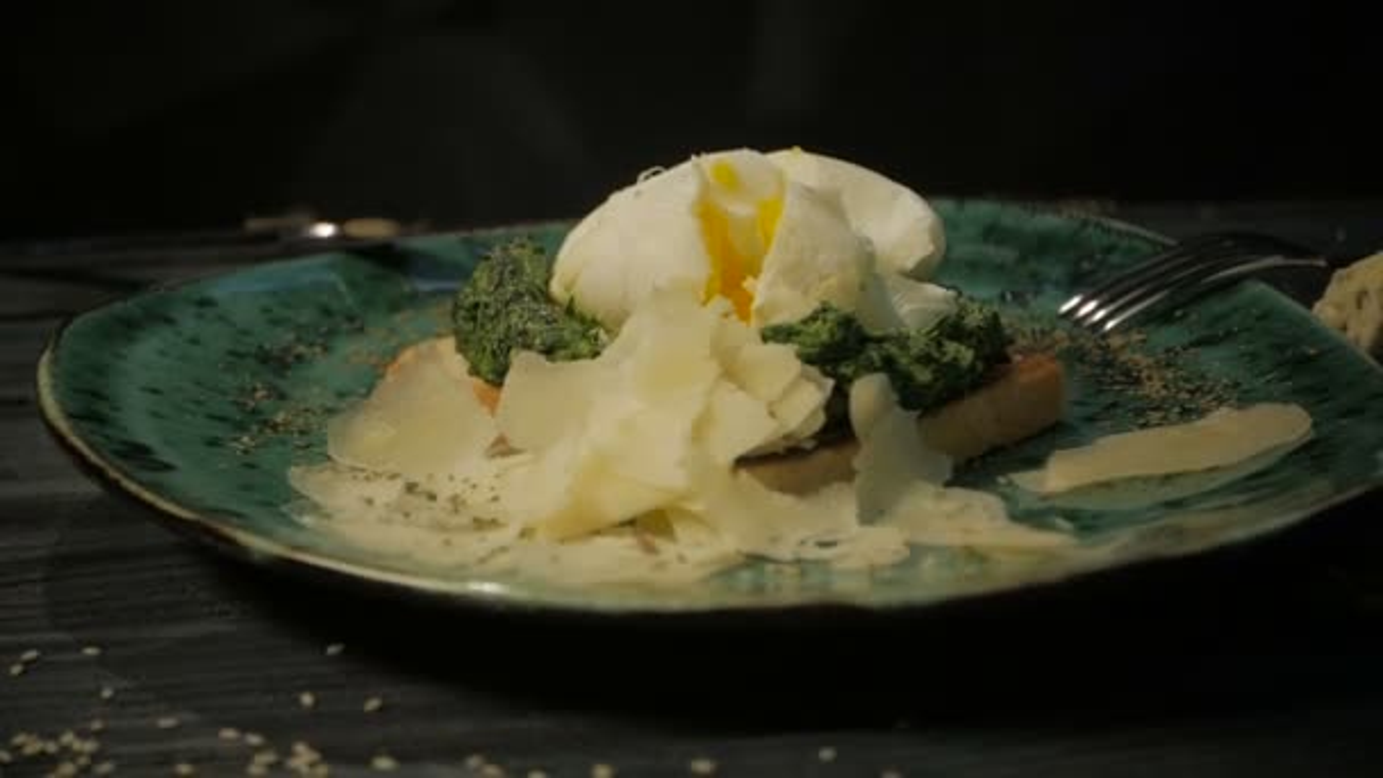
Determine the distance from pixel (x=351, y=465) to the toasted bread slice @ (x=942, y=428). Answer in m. About 0.108 m apart.
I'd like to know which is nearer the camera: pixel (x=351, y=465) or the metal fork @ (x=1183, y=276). Pixel (x=351, y=465) is nearer.
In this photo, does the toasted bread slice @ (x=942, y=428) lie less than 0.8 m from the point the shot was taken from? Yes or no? yes
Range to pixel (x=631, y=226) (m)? Close to 0.429 m.
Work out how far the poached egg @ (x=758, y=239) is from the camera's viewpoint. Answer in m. Maybe 0.420 m.
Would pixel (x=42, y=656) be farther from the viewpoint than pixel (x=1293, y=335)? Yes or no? no
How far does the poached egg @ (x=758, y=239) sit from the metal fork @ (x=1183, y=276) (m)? They're about 0.111 m apart.
